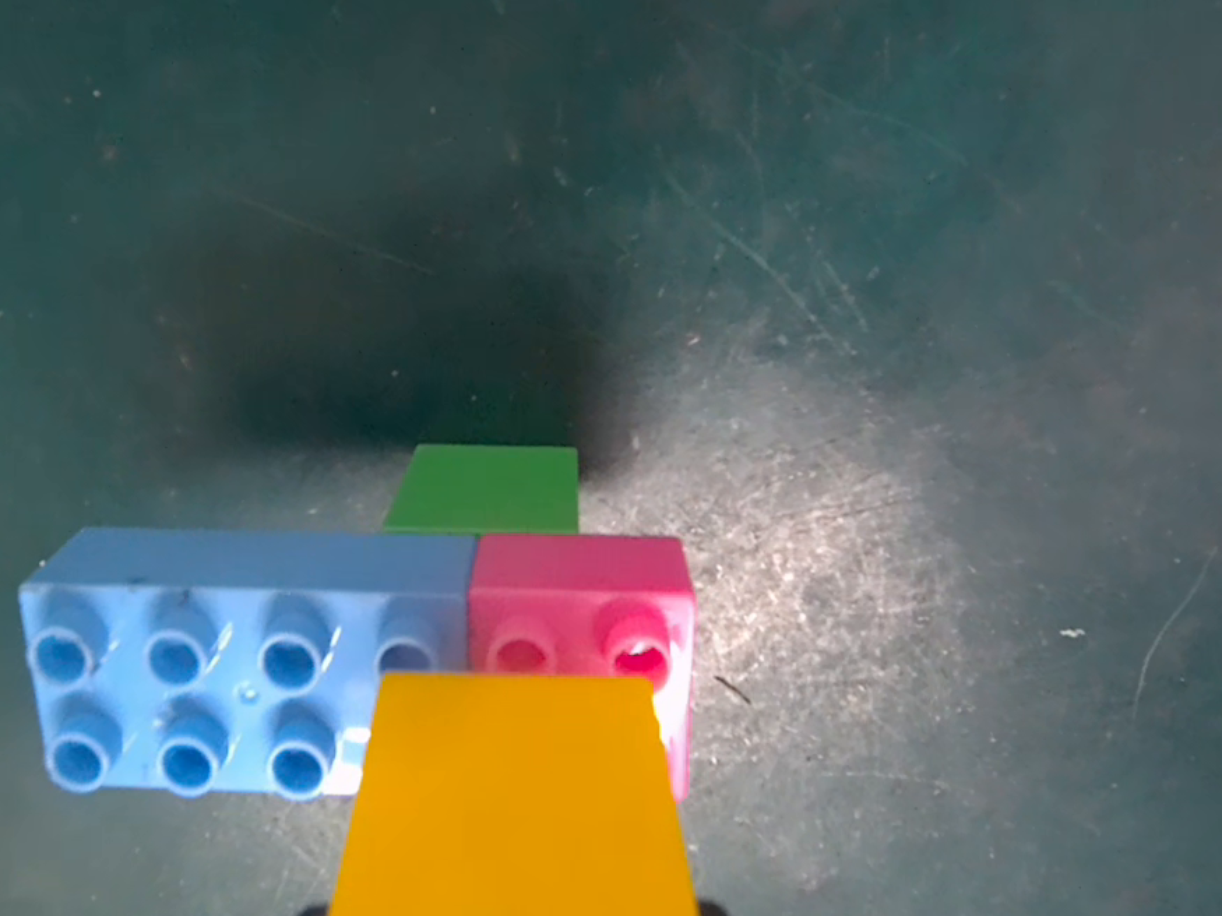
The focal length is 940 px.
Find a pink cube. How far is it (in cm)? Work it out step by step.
Location: (580, 601)
Opposite edges: (470, 660), (690, 669)
Size in the image = √((690 - 470)² + (669 - 660)²) = 220 px
Actual size ≈ 3.1 cm
Distance from the camera = focal length · actual size / size in the image = 940 · 3.1 / 220 = 13.2 cm
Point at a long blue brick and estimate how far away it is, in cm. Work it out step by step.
Location: (217, 647)
Opposite edges: (28, 659), (461, 668)
Size in the image = √((461 - 28)² + (668 - 659)²) = 433 px
Actual size ≈ 6.2 cm
Distance from the camera = focal length · actual size / size in the image = 940 · 6.2 / 433 = 13.5 cm
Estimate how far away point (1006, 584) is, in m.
0.188
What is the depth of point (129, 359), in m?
0.189
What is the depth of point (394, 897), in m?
0.084
